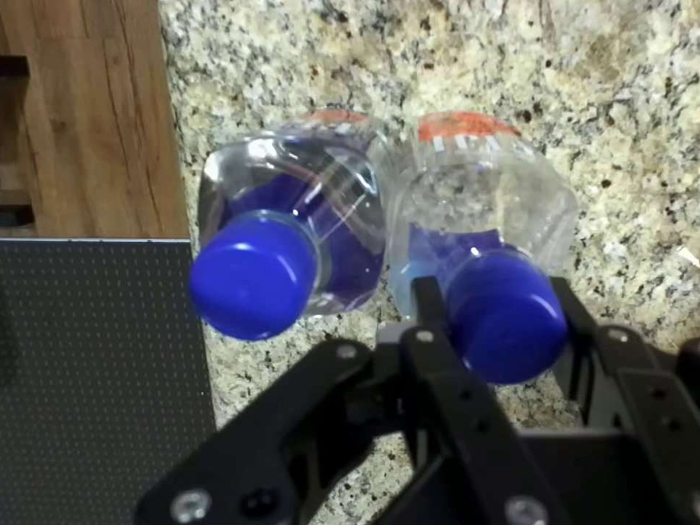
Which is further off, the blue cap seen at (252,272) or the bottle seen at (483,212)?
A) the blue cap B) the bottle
B

